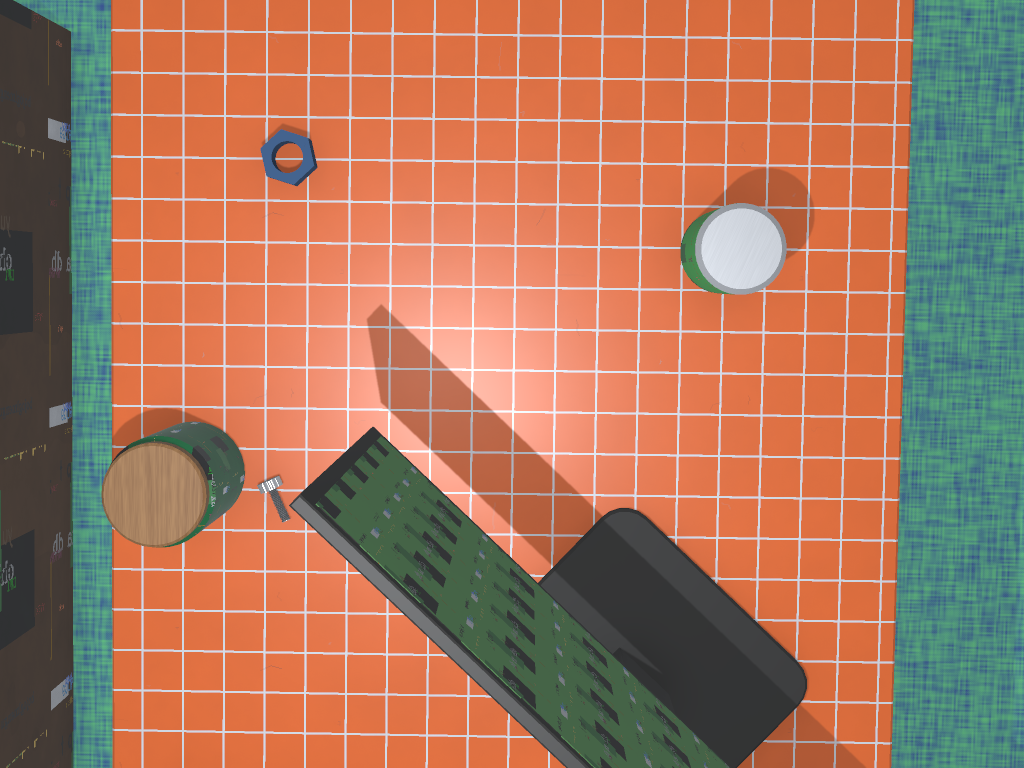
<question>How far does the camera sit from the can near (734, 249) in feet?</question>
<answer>3.7 ft.</answer>
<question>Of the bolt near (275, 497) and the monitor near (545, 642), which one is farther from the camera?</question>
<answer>The bolt.</answer>
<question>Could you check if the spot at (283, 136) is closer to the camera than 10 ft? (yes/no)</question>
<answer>Yes.</answer>
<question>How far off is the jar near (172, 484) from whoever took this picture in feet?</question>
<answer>3.7 ft.</answer>
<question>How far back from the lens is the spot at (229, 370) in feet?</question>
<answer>4.2 ft.</answer>
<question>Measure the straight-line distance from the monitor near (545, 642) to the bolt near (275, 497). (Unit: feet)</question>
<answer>1.2 ft.</answer>
